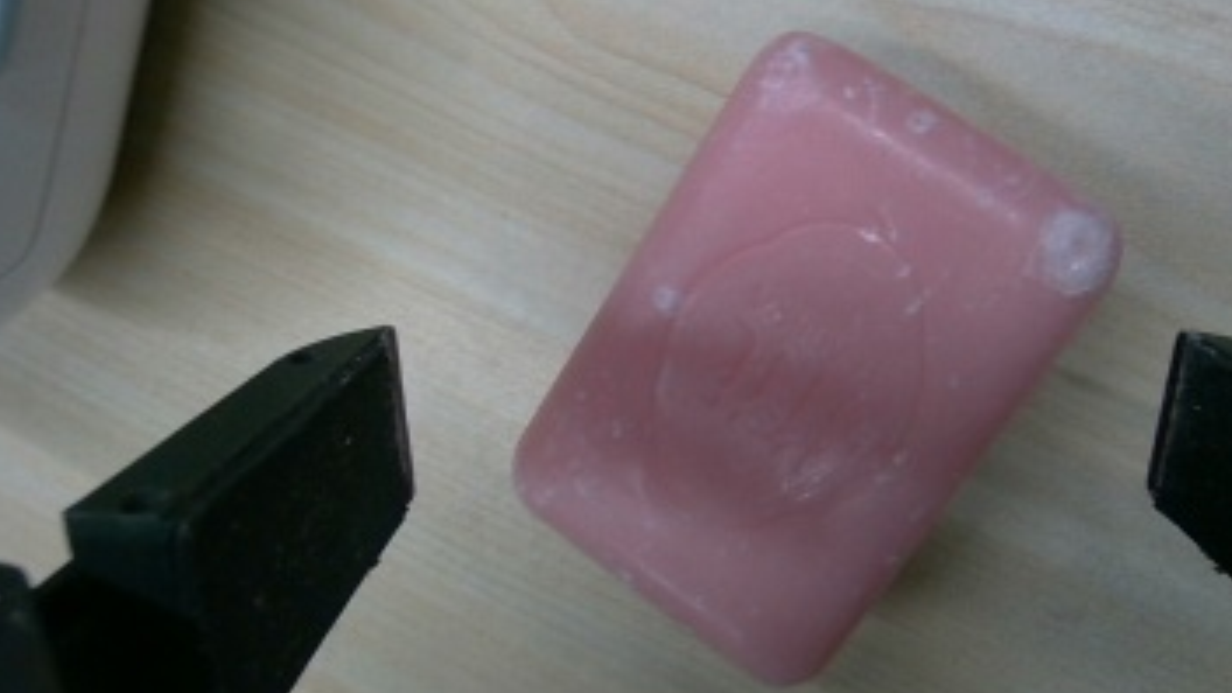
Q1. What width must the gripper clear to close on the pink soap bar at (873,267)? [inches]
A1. roughly 1.9 in

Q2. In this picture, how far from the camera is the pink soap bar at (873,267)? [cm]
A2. 9.1 cm or so.

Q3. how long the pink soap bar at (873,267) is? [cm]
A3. Around 7.2 cm, longest side.

